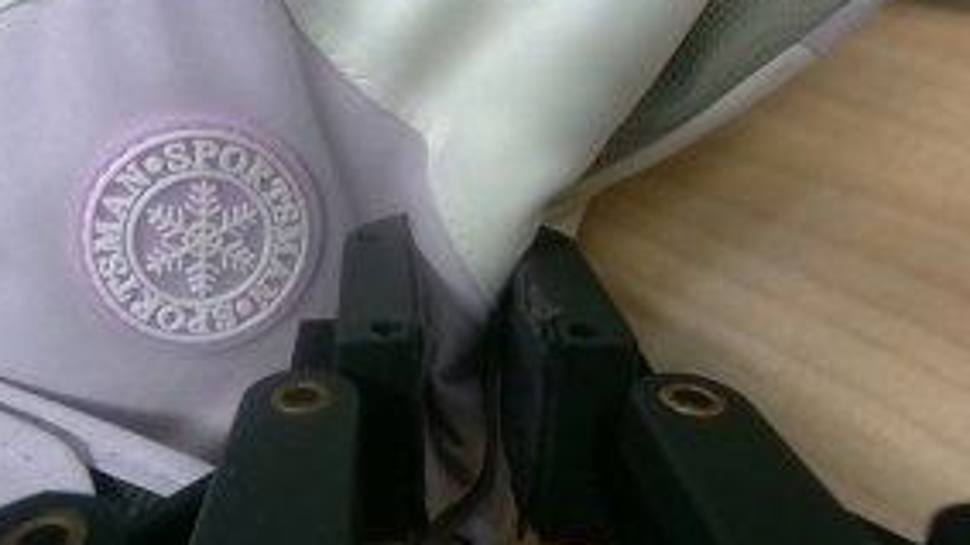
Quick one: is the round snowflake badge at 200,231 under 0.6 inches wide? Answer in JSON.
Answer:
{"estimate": false}
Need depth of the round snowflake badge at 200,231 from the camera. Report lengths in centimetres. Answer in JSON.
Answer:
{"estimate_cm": 8.9}
